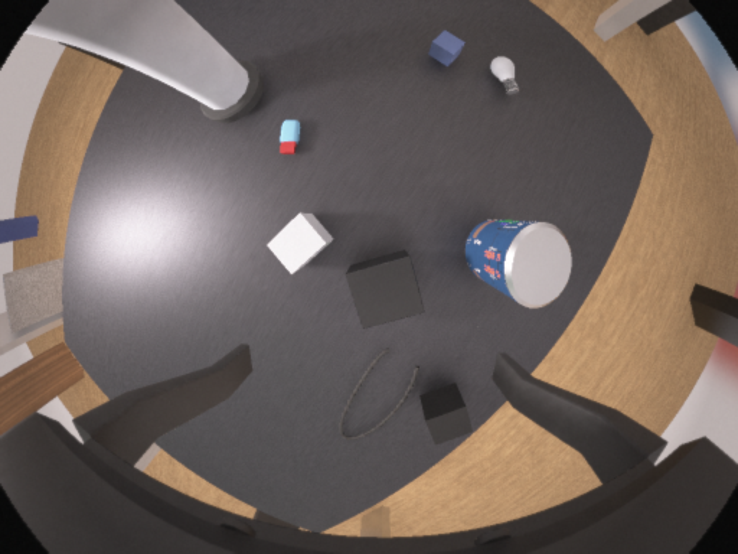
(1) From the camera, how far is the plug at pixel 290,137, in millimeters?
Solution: 258
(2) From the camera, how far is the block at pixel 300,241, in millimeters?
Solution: 249
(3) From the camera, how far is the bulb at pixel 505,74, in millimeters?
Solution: 220
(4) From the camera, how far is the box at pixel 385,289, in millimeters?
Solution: 252
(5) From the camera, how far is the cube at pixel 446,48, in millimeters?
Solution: 213
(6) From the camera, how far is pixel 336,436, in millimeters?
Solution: 361
